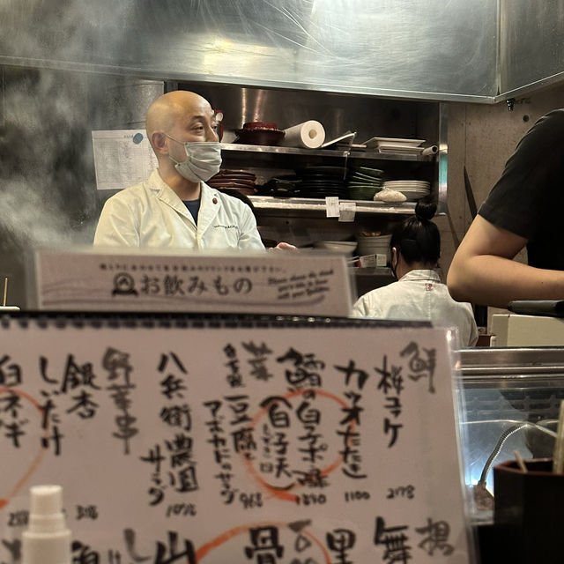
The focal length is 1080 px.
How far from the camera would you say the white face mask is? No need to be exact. 3.4 m
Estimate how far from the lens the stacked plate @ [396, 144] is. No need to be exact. 4.4 m
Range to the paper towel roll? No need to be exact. 4.2 m
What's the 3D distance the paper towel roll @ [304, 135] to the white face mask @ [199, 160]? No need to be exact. 0.8 m
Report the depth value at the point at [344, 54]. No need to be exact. 3.8 m
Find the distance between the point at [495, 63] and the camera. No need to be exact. 3.7 m
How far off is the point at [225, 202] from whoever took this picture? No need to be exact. 3.6 m
